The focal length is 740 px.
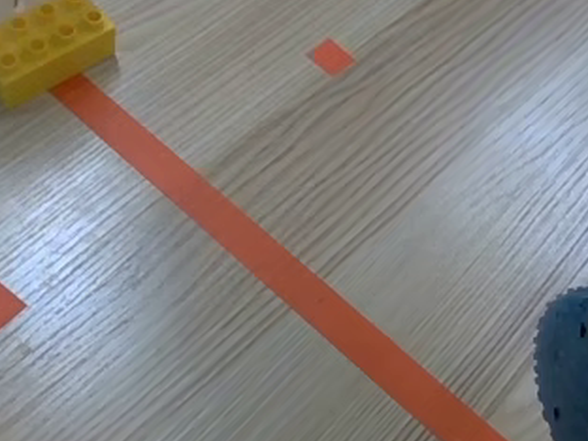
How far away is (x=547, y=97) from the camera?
0.407 meters

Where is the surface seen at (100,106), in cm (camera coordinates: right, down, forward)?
(-9.2, -5.4, 35.2)

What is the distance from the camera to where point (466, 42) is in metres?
0.419

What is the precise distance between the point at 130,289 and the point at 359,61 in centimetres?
17.6

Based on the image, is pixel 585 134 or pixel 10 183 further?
pixel 585 134

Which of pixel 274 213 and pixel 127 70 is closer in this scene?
pixel 274 213

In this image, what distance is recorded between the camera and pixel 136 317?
0.297 m

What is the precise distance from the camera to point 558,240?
1.174 feet

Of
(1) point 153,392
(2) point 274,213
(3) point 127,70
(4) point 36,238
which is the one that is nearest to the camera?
(1) point 153,392

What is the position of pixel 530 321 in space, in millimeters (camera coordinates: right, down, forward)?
(101, 44, 331)

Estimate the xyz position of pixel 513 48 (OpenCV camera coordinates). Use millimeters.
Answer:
(115, -91, 422)

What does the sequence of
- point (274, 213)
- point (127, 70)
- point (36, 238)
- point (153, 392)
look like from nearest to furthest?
point (153, 392) < point (36, 238) < point (274, 213) < point (127, 70)

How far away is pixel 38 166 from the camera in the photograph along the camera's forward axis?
0.328 meters

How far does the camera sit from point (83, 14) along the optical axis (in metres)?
0.354

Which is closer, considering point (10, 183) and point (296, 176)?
point (10, 183)

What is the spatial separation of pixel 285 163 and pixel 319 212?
30 millimetres

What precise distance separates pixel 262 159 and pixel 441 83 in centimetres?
10.9

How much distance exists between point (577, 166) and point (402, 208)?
0.315 ft

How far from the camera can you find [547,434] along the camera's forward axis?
303 millimetres

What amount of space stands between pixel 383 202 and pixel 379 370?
3.28 inches

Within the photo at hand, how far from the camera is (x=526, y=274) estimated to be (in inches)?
13.57

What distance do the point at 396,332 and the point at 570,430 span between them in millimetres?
210

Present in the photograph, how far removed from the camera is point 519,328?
12.93 inches
